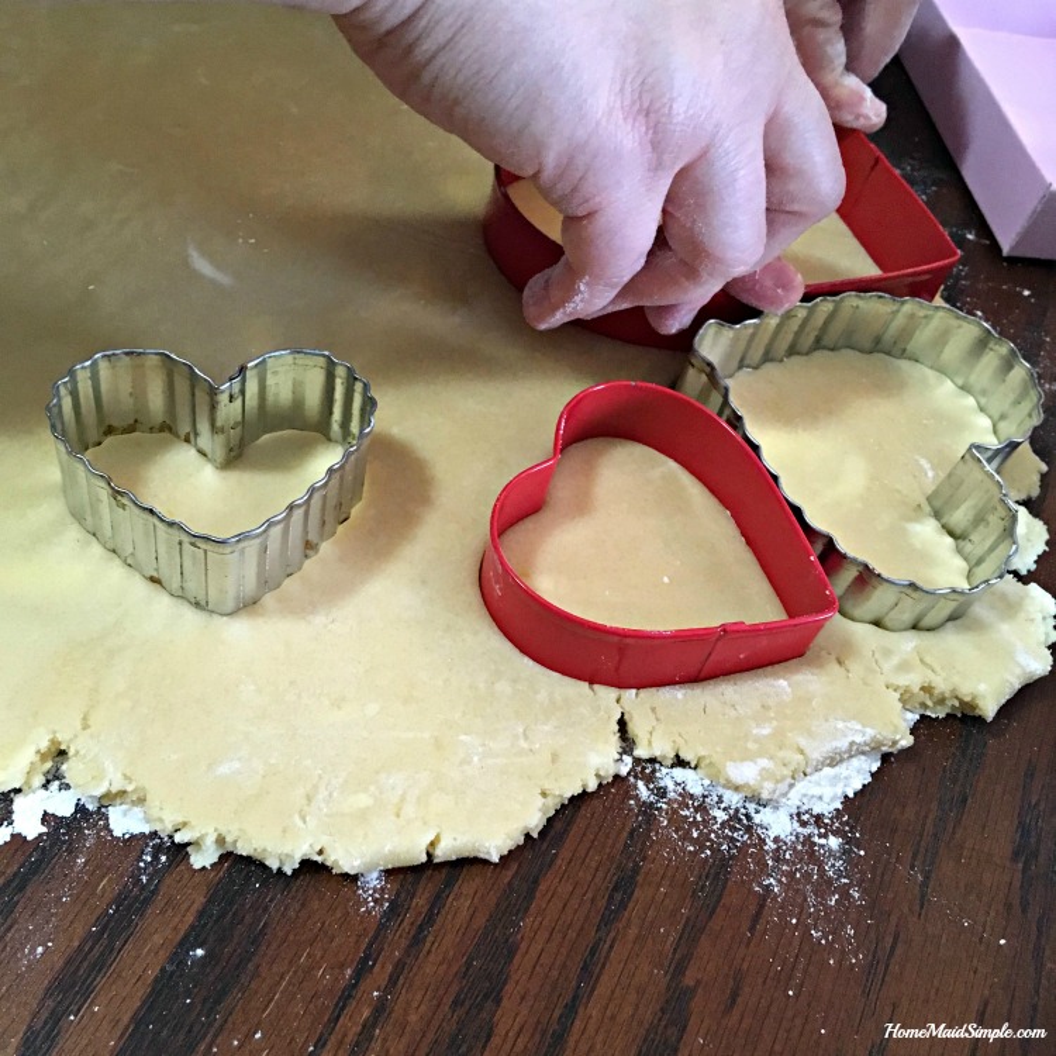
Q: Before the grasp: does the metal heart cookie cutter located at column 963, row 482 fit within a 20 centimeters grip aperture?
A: Yes
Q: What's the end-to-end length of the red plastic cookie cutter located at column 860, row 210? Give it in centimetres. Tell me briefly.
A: Looks like 11.0 centimeters.
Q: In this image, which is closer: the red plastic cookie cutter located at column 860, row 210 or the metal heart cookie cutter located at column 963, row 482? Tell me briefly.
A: The metal heart cookie cutter, I think.
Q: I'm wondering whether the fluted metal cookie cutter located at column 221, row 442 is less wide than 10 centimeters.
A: Yes
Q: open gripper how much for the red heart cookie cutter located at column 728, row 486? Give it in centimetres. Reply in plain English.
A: The red heart cookie cutter located at column 728, row 486: about 6.9 centimeters.
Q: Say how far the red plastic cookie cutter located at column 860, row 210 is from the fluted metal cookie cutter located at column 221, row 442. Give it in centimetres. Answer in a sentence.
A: I'd say 18.0 centimeters.
